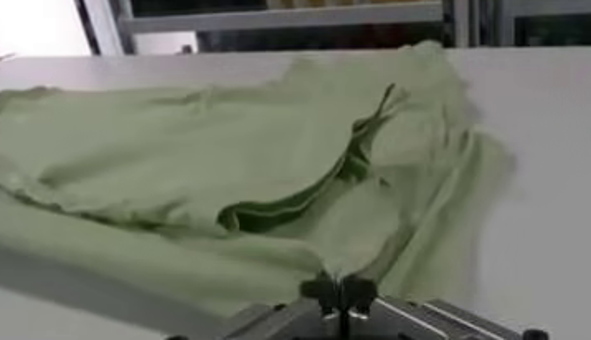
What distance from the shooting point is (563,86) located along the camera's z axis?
441 mm

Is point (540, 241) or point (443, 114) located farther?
point (443, 114)

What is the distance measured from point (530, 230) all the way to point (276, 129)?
20.3 centimetres

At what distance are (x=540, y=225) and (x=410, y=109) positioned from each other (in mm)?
154

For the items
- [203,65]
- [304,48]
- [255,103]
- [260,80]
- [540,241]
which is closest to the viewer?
[540,241]

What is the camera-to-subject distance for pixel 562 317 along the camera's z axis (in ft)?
0.769

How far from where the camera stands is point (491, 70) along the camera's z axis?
50.4 centimetres

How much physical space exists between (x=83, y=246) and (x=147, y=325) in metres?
0.070

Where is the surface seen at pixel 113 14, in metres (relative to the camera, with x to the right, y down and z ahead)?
(-0.764, -0.657, 2.343)

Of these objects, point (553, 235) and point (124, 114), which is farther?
point (124, 114)

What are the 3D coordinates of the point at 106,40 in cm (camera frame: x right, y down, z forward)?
(-83.7, -57.7, 248.1)

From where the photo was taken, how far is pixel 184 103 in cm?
48.8

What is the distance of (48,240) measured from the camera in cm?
33.3

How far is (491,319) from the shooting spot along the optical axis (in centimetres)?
24.2

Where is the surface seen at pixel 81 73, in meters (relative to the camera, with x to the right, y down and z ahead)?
(-0.293, -0.133, 0.770)

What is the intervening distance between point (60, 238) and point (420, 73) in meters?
0.329

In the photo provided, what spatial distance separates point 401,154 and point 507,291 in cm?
13.1

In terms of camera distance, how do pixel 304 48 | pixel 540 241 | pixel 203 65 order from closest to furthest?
pixel 540 241
pixel 203 65
pixel 304 48

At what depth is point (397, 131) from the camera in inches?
15.42

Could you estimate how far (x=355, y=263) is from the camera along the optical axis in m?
0.271

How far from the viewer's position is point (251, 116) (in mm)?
445

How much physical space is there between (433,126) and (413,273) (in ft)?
0.479

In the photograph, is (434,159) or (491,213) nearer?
(491,213)
